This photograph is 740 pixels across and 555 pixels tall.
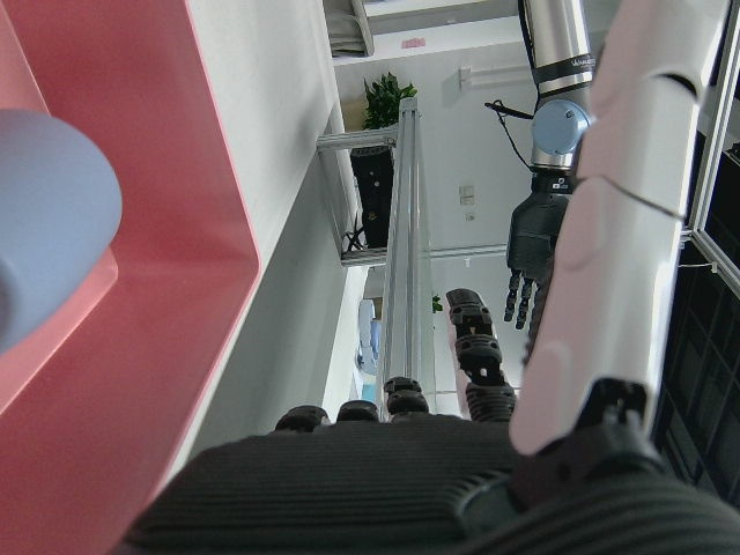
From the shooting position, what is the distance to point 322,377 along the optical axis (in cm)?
90.9

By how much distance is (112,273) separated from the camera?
0.361 meters

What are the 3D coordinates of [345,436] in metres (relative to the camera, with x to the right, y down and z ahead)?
(-0.005, 0.029, 0.099)

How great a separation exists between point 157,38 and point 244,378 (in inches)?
15.14

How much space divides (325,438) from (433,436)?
2.0 centimetres

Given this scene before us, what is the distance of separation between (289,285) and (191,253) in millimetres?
418

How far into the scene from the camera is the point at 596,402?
0.073m

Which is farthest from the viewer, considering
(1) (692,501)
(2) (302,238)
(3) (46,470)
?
(2) (302,238)

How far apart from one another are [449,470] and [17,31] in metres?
0.325

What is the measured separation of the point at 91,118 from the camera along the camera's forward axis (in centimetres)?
30.7

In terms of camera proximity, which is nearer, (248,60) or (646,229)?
(646,229)

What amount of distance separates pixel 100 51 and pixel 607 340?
0.304 metres

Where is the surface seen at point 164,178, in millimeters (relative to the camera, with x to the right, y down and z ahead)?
(-125, -62, 324)

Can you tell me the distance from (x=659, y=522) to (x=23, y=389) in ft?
1.032

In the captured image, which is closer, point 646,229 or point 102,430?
point 646,229

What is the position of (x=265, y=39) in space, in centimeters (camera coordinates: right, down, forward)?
(-14.7, -33.4, 74.0)

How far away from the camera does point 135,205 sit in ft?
1.106

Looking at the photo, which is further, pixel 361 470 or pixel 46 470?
pixel 46 470

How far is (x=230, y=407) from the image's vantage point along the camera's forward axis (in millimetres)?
544

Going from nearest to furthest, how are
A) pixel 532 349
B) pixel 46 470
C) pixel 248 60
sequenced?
pixel 532 349, pixel 46 470, pixel 248 60

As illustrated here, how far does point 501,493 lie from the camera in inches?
3.09

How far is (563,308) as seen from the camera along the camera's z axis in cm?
8.0

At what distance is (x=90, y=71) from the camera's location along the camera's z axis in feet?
0.954
